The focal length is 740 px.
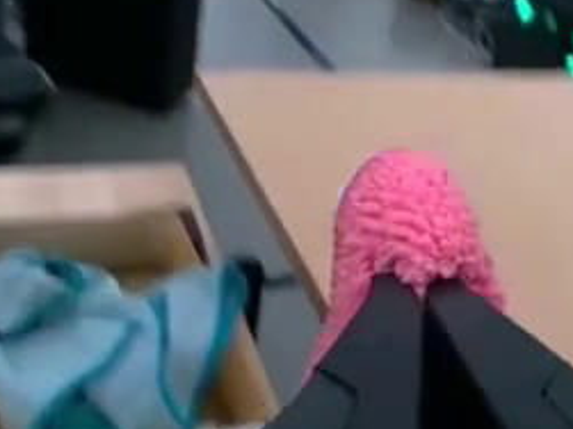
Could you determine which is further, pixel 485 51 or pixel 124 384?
pixel 485 51

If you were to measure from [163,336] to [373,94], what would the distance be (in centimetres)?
67.2

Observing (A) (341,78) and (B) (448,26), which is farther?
(B) (448,26)

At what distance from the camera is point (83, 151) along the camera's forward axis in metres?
2.486

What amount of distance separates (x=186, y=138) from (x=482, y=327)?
2626mm

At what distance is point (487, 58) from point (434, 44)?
29.0cm

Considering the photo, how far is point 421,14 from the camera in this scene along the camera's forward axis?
4.321 metres

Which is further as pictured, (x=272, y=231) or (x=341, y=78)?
(x=341, y=78)

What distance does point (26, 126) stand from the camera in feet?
1.069

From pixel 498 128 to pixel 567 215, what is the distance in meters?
0.232

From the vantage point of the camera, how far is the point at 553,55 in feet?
11.777

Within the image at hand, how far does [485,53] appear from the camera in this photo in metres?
3.915

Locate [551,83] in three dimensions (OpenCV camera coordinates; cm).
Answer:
(47.7, -23.6, 129.2)

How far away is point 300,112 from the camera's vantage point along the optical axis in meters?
1.015

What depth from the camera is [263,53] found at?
342.4 centimetres

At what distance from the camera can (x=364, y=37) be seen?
3.820m

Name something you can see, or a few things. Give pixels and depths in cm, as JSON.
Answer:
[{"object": "blue towel", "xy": [101, 345], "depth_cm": 54.2}]

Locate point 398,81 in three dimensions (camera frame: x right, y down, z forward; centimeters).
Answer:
(18.2, -21.6, 118.1)
